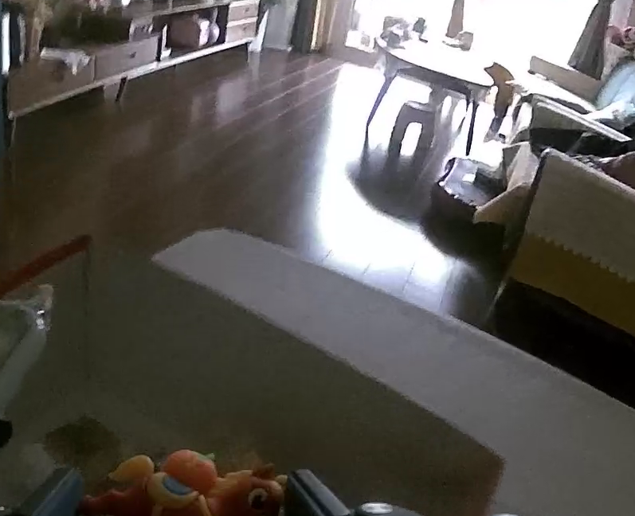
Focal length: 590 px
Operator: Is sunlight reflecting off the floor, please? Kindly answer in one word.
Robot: Yes
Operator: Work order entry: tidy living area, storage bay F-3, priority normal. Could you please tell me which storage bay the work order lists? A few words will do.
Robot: Storage bay F-3
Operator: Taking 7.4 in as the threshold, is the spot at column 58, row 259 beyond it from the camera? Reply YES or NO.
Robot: YES.
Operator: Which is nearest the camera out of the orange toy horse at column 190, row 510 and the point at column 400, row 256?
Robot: The orange toy horse at column 190, row 510, I think.
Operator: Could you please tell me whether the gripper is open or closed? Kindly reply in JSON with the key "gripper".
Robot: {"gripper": "open"}
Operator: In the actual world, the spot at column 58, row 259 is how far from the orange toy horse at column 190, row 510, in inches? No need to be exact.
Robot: About 10 in apart.
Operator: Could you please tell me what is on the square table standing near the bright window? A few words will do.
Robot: The table is round; small items are on it.
